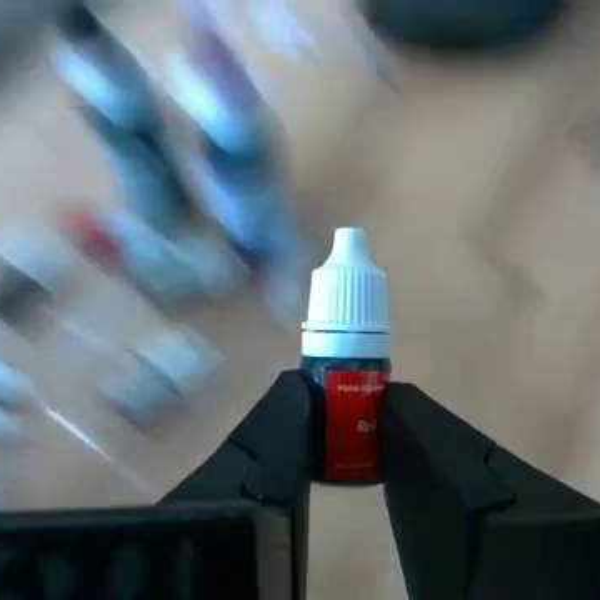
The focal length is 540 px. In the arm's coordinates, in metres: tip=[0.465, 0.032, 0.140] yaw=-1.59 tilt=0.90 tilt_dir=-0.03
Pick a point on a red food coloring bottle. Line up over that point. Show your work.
Red food coloring bottle: pixel (345, 375)
Spot straight below the gripper: (351, 399)
Error right in the image: about -0.002 m
Error up in the image: about -0.002 m
Image right, in the arm's axes = (cos(yaw), sin(yaw)) = (cos(-1.59), sin(-1.59)) = (-0.019, -1.000)
Image up, in the arm's axes = (-sin(yaw), cos(yaw)) = (1.000, -0.019)
Move = error right * image right + error up * image up = -0.002 * (-0.019, -1.000) + (-0.002) * (1.000, -0.019) = (-0.002, 0.002) m
Goal = tip + move = (0.465, 0.032) + (-0.002, 0.002) = (0.463, 0.034) m
Length of the move = sqrt((-0.002)^2 + 0.002^2) = 0.003 m
Already lined up (within 0.02 m)? 0.003 < 0.02, so yes
